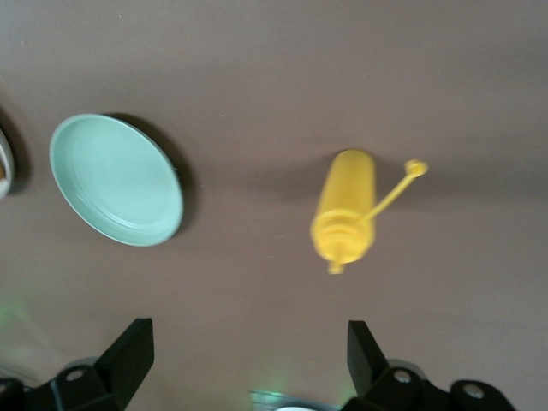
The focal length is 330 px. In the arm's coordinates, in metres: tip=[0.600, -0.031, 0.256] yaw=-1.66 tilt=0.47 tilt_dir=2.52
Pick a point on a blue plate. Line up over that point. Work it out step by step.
Blue plate: pixel (116, 179)
Going straight down, the gripper lands at: (320, 151)
Offset right in the image ≈ -0.286 m
Offset up in the image ≈ -0.064 m
Image right, in the arm's axes = (cos(yaw), sin(yaw)) = (cos(-1.66), sin(-1.66)) = (-0.089, -0.996)
Image up, in the arm's axes = (-sin(yaw), cos(yaw)) = (0.996, -0.089)
Move = offset right · image right + offset up · image up = -0.286 · (-0.089, -0.996) + (-0.064) · (0.996, -0.089) = (-0.038, 0.291) m
Goal = tip + move = (0.600, -0.031) + (-0.038, 0.291) = (0.562, 0.260) m
Length of the move = √((-0.038)² + 0.291²) = 0.293 m
Lined up before the move (within 0.02 m)? 0.293 ≥ 0.02, so no
